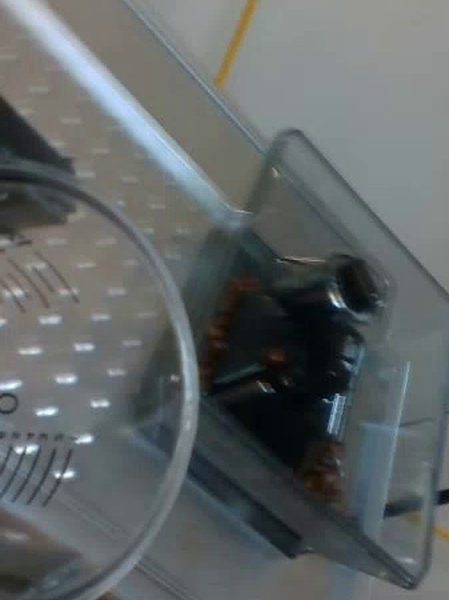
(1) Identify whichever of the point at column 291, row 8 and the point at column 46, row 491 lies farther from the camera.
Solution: The point at column 291, row 8
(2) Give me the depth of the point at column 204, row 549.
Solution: 31.9 cm
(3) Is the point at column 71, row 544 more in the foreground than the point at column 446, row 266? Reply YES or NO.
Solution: YES
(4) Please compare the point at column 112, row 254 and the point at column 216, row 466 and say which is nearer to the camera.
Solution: The point at column 112, row 254
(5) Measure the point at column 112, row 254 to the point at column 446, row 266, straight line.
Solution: 106.0 cm
